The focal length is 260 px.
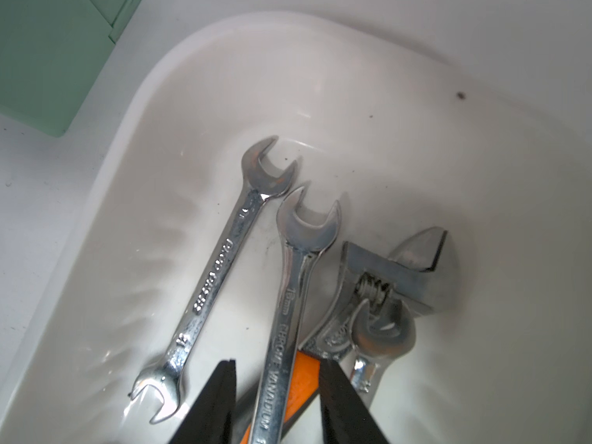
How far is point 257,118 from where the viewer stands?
14.4cm

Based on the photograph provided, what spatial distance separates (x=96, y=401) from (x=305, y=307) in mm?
121

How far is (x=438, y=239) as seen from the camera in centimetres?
13.6

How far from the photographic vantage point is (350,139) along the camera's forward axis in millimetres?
146

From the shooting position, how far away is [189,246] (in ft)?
0.45

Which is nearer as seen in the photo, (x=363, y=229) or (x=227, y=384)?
(x=227, y=384)

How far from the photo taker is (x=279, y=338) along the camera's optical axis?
0.427 ft

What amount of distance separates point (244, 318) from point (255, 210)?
0.05 m

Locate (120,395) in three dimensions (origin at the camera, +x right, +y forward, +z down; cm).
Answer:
(-9.4, 13.1, 8.6)

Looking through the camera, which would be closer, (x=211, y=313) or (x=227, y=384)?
(x=227, y=384)

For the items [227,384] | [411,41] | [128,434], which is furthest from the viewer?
[411,41]

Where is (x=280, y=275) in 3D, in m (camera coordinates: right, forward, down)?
(-0.009, 0.140, 0.026)

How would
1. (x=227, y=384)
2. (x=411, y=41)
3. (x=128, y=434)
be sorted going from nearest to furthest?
(x=227, y=384), (x=128, y=434), (x=411, y=41)

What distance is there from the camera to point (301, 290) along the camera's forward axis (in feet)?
0.44

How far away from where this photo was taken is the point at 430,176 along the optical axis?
14.6 cm

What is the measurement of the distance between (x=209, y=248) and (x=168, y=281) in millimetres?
28

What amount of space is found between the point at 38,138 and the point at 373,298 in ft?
0.66

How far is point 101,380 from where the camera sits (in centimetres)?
13.1

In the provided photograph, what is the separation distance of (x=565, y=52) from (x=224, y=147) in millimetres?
194

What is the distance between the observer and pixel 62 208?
13.7cm

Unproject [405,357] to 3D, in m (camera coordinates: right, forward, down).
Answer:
(0.055, 0.140, 0.065)

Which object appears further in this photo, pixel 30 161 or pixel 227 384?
pixel 30 161

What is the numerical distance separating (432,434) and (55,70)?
0.25 meters
